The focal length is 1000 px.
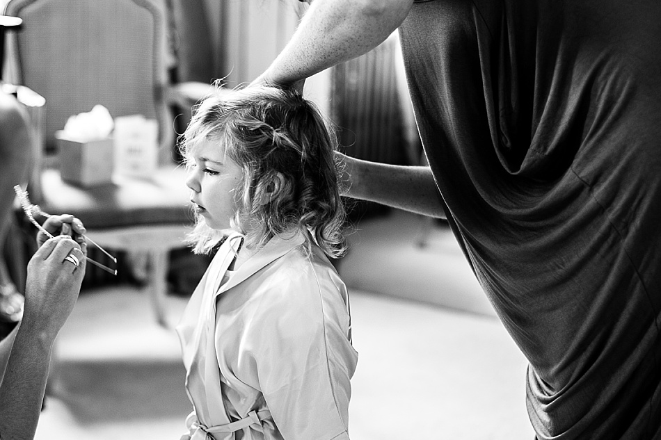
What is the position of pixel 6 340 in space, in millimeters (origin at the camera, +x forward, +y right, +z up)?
(1547, -512, -190)

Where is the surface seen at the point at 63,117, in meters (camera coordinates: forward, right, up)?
(3.45, -0.93, 0.36)

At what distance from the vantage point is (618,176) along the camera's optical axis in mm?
1241

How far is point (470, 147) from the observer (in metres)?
1.40

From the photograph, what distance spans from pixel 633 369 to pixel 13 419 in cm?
77

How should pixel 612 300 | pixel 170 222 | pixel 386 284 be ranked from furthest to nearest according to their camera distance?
1. pixel 386 284
2. pixel 170 222
3. pixel 612 300

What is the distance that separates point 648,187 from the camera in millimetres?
1228

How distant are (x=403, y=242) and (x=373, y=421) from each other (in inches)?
74.3

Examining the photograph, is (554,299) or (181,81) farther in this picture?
(181,81)

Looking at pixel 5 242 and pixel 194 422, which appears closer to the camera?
pixel 194 422

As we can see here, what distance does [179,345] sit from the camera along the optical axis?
11.0ft

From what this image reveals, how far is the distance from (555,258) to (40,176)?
210cm

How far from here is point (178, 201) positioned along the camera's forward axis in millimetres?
3105

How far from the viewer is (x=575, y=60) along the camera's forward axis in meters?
1.26

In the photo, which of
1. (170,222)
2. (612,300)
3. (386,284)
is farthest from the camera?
(386,284)

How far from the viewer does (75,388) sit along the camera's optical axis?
2.89 meters

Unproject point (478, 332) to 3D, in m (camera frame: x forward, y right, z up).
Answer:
(3.62, 0.53, -0.41)

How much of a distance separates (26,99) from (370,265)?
181cm

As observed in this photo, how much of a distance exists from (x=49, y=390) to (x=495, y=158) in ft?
6.15

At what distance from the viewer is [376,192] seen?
1603mm

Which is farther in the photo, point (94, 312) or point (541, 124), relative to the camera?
point (94, 312)

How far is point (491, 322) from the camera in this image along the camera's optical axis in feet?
12.3

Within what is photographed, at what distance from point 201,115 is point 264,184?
0.46ft
